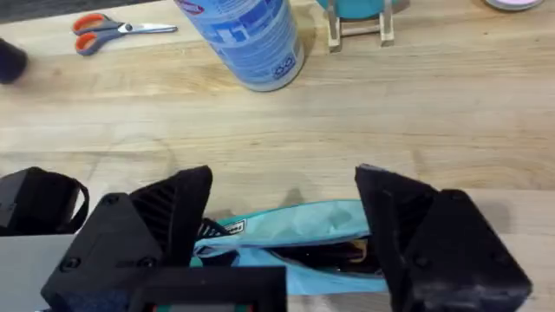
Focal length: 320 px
### Does the spot at pixel (9, 120) appear deeper in the image than the spot at pixel (463, 139)?
Yep.

### Is the spot at pixel (159, 95) less than 25 cm from the camera?
Nope.

### What's the camera-distance offset of the spot at pixel (15, 88) beyond the spot at pixel (262, 98)? Use cm.
13.6 cm.

